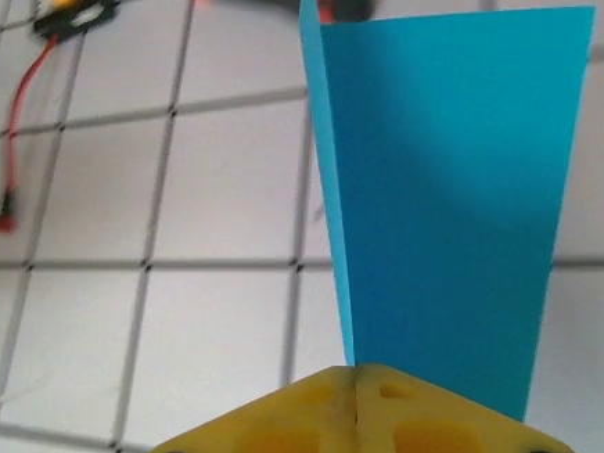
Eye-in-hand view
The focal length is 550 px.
1. Between the paper plane at (446, 204) and the spot at pixel (86, 211), what's the distance?
Best guess: 30.4 cm.
2. How far is the spot at pixel (218, 291) away from the spot at pixel (590, 146)?
About 20.2 cm, straight-line.
3. So how far away from us is the paper plane at (446, 204) in this picture?
It's roughly 11.5 cm from the lens.
4. Tell me the distance from the camera to the spot at pixel (405, 252).
About 11.9 cm from the camera.
